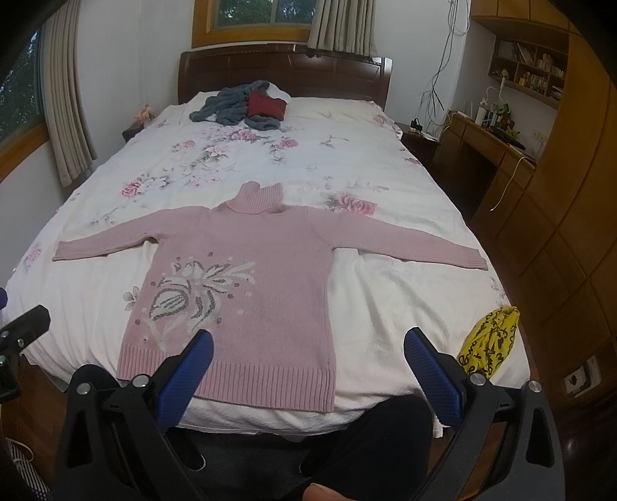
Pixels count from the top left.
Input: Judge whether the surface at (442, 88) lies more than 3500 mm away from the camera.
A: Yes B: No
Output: B
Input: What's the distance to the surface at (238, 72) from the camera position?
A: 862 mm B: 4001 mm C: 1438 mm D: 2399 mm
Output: C
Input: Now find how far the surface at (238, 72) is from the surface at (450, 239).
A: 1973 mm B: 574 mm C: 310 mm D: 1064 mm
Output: A
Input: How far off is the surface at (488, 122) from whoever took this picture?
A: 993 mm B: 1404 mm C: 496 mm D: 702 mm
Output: B
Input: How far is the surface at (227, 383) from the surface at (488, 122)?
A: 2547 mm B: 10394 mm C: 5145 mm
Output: A
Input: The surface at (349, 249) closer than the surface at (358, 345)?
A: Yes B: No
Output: B
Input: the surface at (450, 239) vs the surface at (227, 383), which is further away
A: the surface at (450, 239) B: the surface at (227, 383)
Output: A
